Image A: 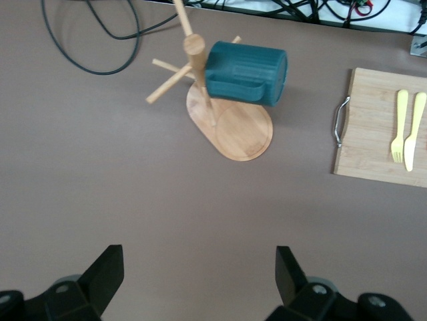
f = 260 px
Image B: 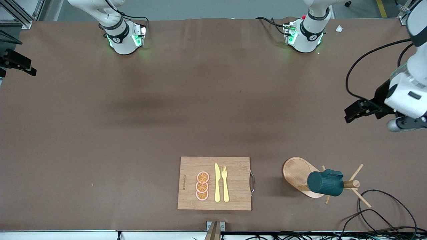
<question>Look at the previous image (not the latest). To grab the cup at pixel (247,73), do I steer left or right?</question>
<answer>Right</answer>
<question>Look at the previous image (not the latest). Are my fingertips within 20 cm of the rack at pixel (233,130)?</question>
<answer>No</answer>
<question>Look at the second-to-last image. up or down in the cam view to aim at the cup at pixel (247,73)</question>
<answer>Up</answer>
